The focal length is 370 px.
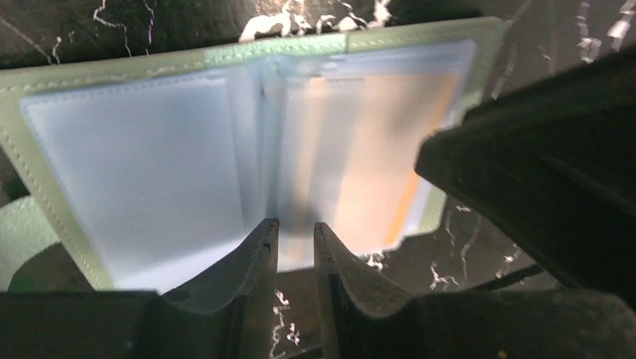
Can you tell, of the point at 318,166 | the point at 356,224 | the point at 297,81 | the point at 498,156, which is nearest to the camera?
the point at 498,156

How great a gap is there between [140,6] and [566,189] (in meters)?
0.114

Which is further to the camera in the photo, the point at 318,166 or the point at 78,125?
the point at 318,166

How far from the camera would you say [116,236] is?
0.125 m

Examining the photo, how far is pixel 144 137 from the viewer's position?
0.108 meters

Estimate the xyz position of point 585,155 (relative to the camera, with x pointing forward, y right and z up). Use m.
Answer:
(0.081, 0.057, 0.005)

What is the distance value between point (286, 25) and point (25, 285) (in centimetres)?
13.9

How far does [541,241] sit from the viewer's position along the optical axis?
0.094 m

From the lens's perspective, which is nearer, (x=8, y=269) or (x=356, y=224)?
(x=8, y=269)

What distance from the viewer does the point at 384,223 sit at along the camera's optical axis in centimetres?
16.7

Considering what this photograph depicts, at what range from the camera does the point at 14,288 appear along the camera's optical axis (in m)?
0.131

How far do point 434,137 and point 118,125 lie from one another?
91 mm

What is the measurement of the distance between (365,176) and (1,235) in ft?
0.407

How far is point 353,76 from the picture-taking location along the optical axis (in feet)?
0.396

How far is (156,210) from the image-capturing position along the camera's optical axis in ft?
0.409

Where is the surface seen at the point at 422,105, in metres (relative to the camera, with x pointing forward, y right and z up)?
(0.134, 0.037, 0.026)

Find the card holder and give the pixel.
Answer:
(141, 156)

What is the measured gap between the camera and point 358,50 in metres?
0.118
